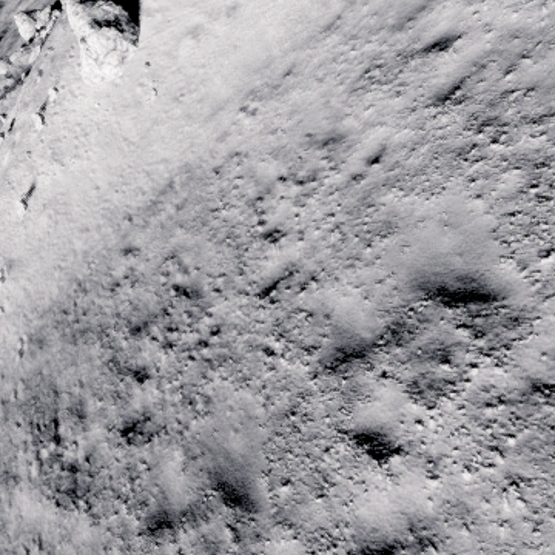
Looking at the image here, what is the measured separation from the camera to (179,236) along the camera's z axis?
37.8 ft

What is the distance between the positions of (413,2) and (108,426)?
10.1 meters

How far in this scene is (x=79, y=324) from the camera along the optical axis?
13335 mm

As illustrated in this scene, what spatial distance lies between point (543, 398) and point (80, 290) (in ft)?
40.5

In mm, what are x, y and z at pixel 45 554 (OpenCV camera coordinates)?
(-4615, 5333, 10229)

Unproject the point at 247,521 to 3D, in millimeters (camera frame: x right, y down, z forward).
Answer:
(-445, 3131, 7049)

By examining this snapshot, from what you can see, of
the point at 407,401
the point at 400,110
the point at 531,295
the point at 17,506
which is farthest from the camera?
the point at 17,506

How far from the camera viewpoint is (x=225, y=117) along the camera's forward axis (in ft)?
39.7

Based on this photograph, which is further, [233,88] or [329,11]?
[233,88]

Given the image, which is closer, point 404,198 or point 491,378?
point 491,378

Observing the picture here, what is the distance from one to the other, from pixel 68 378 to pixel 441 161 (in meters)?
10.3

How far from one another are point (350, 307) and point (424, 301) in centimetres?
115

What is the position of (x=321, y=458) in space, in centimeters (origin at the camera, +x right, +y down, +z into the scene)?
(50, 216, 660)

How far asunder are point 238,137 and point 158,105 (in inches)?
195

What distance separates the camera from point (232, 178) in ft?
35.6

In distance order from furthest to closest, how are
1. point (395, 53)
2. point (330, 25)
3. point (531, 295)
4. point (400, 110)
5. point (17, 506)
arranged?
point (17, 506) → point (330, 25) → point (395, 53) → point (400, 110) → point (531, 295)

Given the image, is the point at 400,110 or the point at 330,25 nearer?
the point at 400,110

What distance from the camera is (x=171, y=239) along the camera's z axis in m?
11.7

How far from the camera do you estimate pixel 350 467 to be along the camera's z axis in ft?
20.5

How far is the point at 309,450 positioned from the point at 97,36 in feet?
49.3

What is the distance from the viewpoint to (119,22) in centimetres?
1573

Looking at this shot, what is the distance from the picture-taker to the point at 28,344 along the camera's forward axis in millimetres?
15116

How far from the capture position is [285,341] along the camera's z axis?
7.85 m
